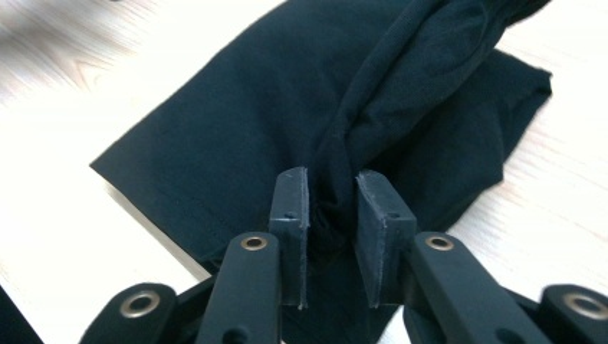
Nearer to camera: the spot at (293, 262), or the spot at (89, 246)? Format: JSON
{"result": "spot at (293, 262)"}
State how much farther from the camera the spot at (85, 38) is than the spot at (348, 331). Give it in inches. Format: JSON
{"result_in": 5.3}
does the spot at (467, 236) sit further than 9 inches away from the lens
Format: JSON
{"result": false}
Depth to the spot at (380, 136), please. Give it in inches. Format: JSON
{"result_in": 4.5}
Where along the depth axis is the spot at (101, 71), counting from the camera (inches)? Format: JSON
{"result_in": 9.7}
